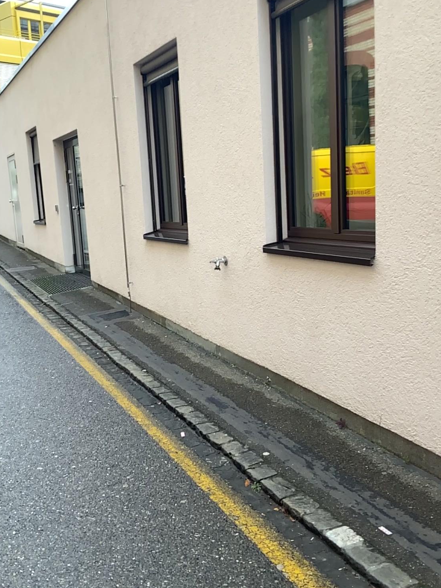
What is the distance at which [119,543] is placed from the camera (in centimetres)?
276

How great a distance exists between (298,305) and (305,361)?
0.37 metres

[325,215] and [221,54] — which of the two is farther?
[221,54]

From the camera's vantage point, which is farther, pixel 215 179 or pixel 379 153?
pixel 215 179

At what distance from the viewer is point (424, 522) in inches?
110

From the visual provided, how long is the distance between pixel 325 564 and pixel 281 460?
942 millimetres

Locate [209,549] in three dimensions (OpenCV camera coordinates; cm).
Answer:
(-5, 109, 271)

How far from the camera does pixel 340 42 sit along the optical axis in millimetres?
3671

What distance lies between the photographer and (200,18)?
4.78m

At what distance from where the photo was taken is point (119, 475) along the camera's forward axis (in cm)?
341

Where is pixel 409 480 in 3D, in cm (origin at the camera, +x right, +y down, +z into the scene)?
(93, 92, 314)

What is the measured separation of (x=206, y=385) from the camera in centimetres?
468

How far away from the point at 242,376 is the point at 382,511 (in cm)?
199

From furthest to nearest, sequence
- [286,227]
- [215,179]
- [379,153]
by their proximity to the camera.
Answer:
[215,179] → [286,227] → [379,153]

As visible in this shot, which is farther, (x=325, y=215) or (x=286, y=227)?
(x=286, y=227)

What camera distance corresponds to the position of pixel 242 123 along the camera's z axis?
14.8ft

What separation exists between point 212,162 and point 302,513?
9.51ft

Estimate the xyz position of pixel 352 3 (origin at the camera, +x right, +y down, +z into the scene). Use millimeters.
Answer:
(736, -1615, 3510)

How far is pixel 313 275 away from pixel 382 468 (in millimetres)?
1252

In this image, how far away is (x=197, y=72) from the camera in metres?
4.91

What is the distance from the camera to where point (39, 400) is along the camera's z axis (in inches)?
178

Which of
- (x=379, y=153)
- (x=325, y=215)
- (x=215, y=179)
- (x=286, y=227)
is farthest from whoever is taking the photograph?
(x=215, y=179)

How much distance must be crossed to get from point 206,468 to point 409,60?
7.63 feet
